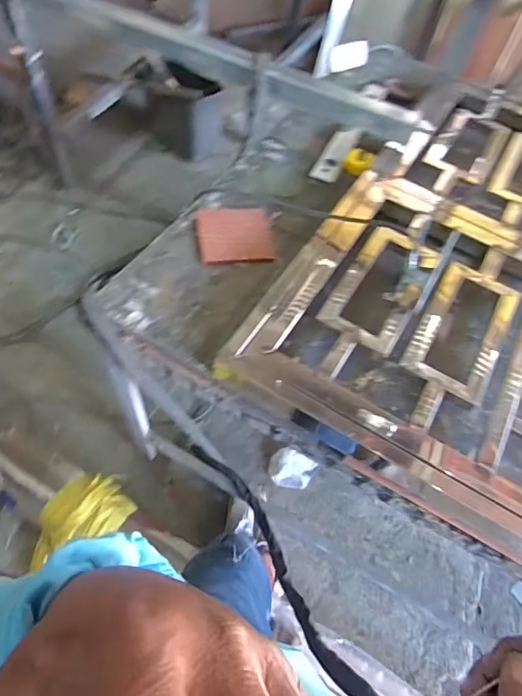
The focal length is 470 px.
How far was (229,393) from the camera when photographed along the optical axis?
741 mm

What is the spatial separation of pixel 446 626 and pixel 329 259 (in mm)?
988

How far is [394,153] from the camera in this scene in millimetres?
1014

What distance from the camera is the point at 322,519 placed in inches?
50.71

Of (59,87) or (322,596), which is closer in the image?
(322,596)

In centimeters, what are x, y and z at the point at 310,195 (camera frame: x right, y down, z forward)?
(10.5, -32.3, 98.4)

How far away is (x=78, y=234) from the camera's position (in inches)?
66.09

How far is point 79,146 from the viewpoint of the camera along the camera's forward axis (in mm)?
1709

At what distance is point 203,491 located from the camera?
1255 mm

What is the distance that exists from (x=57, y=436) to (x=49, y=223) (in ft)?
2.549

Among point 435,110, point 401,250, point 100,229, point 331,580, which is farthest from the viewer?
point 100,229

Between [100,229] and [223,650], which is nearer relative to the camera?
[223,650]

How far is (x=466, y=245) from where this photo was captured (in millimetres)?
886

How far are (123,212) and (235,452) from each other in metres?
1.072

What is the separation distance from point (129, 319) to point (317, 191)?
1.608 feet

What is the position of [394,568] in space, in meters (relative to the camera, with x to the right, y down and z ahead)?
(0.357, 0.591, 1.247)

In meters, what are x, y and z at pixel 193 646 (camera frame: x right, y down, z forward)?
(-0.019, 0.085, 0.133)

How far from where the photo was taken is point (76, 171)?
1746 mm

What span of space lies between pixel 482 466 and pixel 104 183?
171.9cm

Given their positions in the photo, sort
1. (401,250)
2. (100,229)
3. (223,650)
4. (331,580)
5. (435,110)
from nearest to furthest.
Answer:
1. (223,650)
2. (401,250)
3. (435,110)
4. (331,580)
5. (100,229)

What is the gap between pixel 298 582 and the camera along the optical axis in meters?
1.199

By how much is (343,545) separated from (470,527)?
638 millimetres
